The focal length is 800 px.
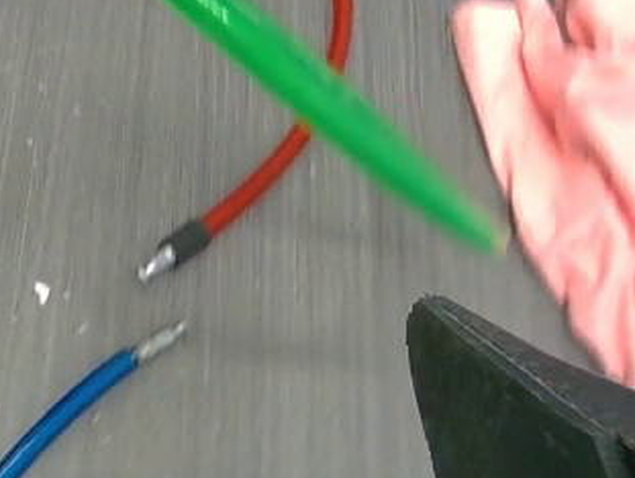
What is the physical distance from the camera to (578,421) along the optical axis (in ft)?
0.31

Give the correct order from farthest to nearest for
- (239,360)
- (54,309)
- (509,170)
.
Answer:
(509,170), (239,360), (54,309)

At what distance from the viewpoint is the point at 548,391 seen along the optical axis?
4.05 inches

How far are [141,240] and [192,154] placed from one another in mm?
64

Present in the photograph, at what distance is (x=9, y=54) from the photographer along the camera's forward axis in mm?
421

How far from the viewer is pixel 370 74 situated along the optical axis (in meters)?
0.55

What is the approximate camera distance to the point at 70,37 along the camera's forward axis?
444 mm

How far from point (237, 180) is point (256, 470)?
0.16m

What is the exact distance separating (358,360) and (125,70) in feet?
0.70

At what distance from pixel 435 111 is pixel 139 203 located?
0.23 meters

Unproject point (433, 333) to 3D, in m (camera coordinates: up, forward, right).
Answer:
(-0.016, 0.141, 0.019)

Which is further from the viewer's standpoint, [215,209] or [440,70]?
[440,70]

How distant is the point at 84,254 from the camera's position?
407mm

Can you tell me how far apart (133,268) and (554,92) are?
314 mm

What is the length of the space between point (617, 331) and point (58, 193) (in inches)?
14.21

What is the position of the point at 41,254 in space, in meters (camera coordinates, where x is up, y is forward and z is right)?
(-0.008, 0.395, -0.141)

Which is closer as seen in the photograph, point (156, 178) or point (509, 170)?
point (156, 178)

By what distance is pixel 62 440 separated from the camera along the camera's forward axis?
37.2cm

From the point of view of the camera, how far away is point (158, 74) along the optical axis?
0.46 metres

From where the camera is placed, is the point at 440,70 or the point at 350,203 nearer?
the point at 350,203

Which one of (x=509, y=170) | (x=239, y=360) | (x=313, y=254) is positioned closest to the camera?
(x=239, y=360)

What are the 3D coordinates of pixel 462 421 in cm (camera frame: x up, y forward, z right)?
(-2.7, 12.7, 2.1)

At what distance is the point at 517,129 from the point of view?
57.6 cm
